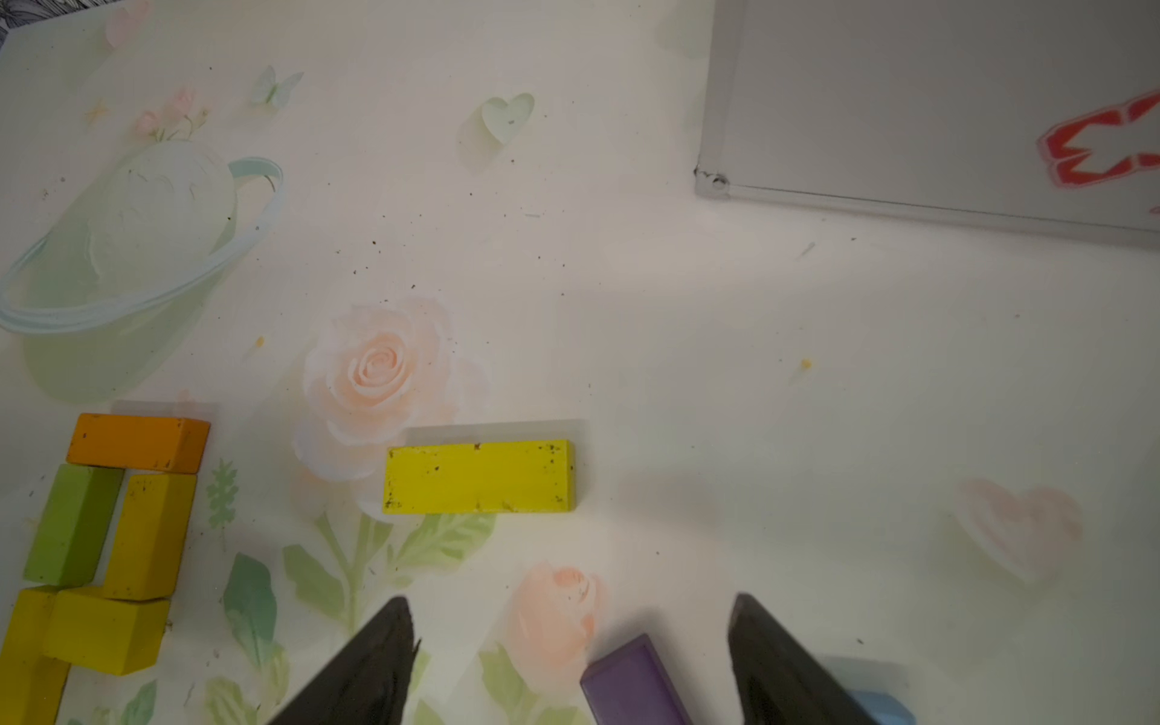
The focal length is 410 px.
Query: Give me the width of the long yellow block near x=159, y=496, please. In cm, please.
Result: Around 3.5cm, I'd say.
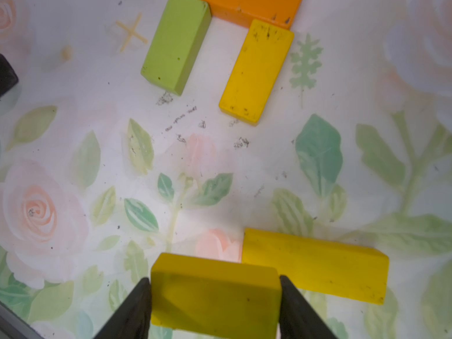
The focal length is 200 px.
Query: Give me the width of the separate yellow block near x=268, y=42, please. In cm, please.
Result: Around 2.9cm, I'd say.
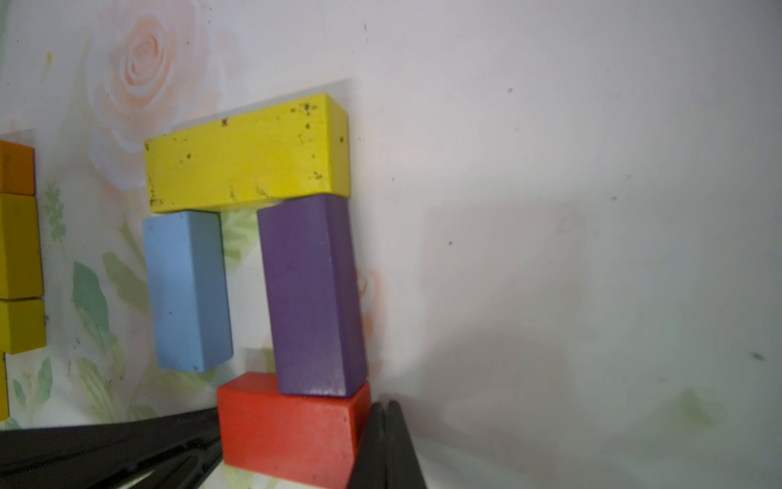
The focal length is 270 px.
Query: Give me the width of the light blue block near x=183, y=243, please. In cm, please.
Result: Around 3.3cm, I'd say.
